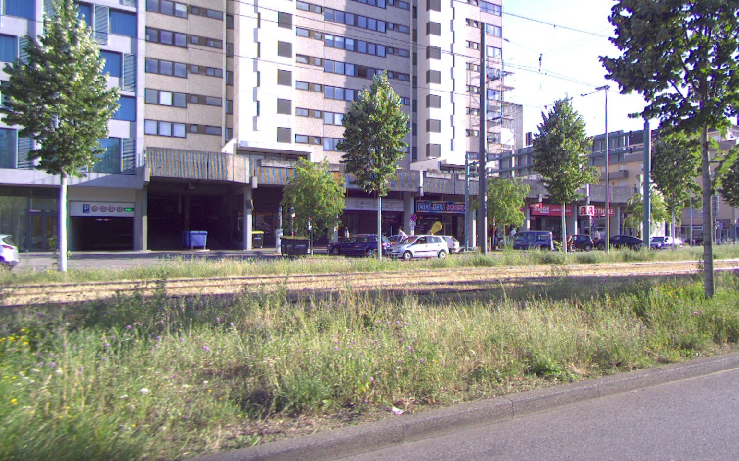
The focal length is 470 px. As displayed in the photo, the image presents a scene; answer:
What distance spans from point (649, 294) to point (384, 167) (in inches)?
425

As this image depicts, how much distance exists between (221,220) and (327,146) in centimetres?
1399

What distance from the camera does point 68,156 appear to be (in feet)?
41.7

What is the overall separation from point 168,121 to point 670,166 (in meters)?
40.5

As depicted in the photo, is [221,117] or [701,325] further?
[221,117]

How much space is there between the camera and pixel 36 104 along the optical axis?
482 inches

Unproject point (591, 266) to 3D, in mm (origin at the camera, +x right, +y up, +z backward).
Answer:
(7809, -1204, -16692)

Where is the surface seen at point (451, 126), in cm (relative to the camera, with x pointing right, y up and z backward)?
(984, 1196, -5621)

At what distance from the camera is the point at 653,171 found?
27.4m

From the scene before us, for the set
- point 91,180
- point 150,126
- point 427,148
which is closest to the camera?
point 91,180

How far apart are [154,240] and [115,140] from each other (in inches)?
393

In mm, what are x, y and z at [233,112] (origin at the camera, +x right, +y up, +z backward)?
(-13121, 10996, -45468)

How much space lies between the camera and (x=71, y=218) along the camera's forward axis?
3603cm

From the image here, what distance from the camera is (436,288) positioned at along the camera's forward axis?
29.6 feet

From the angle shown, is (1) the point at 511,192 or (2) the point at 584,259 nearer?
(2) the point at 584,259

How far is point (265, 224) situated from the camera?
42428 millimetres

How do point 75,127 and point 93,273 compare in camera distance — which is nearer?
point 93,273

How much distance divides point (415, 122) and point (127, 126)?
1324 inches

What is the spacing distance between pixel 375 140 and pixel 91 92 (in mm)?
8911

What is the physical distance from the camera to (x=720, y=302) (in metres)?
6.79

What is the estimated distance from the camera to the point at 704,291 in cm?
766

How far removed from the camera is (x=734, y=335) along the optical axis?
6.07m

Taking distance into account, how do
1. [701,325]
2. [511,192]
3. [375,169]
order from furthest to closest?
1. [511,192]
2. [375,169]
3. [701,325]
